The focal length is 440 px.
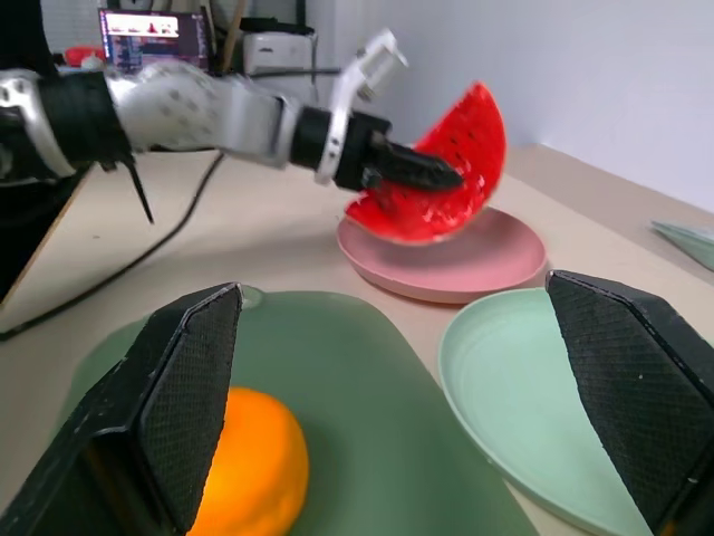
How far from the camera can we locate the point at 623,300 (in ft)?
0.249

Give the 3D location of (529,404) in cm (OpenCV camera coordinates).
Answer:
(10.8, 8.5, 26.5)

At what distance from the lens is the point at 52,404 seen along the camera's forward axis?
0.252 metres

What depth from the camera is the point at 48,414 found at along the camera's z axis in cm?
24.7

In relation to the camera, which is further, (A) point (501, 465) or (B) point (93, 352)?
(B) point (93, 352)

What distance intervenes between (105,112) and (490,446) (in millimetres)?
309

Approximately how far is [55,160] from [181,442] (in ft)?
0.955

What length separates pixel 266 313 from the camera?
334mm

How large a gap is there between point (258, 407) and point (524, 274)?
11.37 inches

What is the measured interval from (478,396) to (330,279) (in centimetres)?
16.8

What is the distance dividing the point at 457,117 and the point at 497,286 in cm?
14.4

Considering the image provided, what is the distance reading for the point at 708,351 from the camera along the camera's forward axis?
6.4 cm

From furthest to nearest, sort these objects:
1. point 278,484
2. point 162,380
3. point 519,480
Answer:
point 519,480
point 278,484
point 162,380

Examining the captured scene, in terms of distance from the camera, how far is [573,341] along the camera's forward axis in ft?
0.299

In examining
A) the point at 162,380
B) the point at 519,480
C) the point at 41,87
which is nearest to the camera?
the point at 162,380

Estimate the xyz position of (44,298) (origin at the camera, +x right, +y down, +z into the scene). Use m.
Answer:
(-0.242, 0.027, 0.343)

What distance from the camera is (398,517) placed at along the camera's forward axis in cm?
20.2

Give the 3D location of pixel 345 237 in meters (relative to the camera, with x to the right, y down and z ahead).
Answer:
(-0.006, -0.027, 0.432)

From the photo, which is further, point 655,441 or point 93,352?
point 93,352

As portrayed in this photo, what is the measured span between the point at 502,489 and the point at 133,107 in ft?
1.030

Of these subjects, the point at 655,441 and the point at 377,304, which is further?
the point at 377,304

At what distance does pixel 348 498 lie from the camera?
0.209 meters

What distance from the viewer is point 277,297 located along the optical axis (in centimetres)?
35.2
